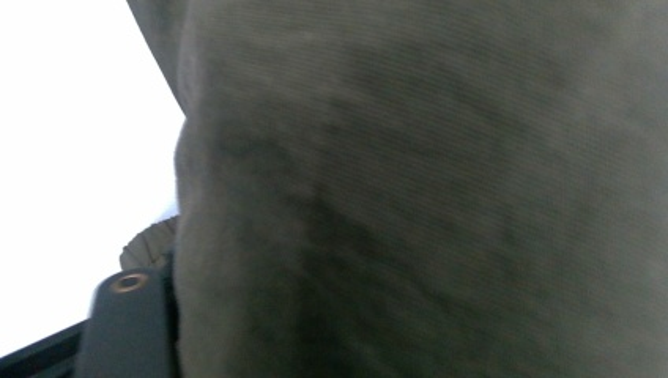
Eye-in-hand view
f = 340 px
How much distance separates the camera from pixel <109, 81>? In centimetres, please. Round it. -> Roughly 19 centimetres from the viewpoint.
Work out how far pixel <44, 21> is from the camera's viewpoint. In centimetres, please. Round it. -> It's roughly 20 centimetres from the lens.
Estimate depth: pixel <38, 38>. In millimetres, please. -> 198 millimetres from the camera.
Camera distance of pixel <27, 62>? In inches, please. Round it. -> It's 7 inches away.
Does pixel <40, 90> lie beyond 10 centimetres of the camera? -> Yes.
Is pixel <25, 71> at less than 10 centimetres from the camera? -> No.
